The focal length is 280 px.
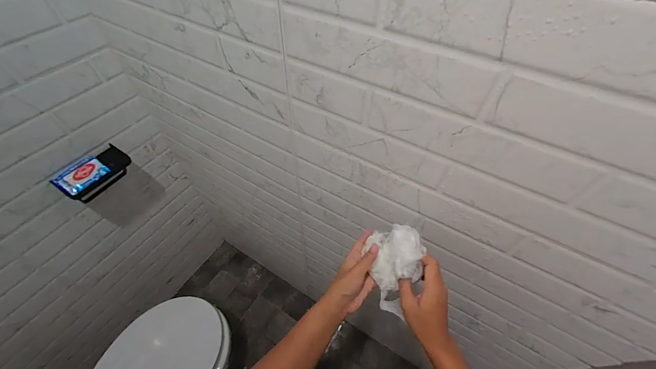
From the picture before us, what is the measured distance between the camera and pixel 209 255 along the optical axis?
1.471 metres

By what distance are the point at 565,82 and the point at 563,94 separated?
0.013 m

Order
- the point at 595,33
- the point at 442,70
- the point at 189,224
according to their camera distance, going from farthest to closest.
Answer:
the point at 189,224 → the point at 442,70 → the point at 595,33

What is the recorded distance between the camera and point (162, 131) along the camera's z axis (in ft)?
3.202

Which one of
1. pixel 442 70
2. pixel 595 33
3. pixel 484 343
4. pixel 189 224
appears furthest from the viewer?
pixel 189 224

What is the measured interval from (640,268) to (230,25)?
68.6cm

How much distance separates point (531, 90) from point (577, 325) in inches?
19.07

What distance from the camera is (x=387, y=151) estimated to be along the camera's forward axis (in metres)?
0.463

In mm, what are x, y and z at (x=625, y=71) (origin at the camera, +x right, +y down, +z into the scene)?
(264, -100, 247)

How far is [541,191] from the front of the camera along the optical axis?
370 millimetres

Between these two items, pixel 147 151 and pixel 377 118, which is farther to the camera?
pixel 147 151

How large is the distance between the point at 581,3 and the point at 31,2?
99.1 centimetres

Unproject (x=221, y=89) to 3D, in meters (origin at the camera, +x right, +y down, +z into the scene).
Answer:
(-0.232, -0.206, 0.602)

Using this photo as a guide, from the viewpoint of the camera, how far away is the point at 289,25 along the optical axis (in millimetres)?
395

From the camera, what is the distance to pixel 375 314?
4.234 ft

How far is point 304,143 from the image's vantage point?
569 millimetres

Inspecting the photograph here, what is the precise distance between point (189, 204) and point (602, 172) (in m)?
1.283

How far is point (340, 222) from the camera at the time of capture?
71.3 cm

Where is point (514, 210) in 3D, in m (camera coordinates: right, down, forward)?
(0.278, 0.039, 0.413)

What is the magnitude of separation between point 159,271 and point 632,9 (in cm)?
149.0

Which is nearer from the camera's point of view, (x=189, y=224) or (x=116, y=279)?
(x=116, y=279)

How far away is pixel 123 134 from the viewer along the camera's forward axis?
863mm

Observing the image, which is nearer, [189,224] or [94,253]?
[94,253]
